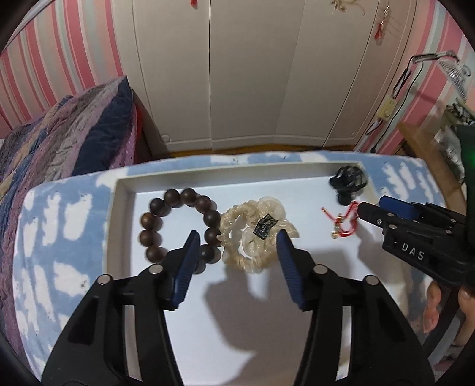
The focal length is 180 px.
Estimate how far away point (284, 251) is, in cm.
9.8
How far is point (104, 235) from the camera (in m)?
0.173
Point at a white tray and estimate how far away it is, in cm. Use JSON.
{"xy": [238, 329], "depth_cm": 14.2}
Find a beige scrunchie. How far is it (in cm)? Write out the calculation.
Location: (261, 251)
Endpoints: (236, 205), (270, 263)
Size in the image = sqrt((270 - 236)^2 + (263 - 205)^2) = 67 px
Real size: about 6.6 cm
Depth = focal length * real size / size in the image = 180 * 6.6 / 67 = 17.7 cm
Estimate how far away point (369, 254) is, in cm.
18.9
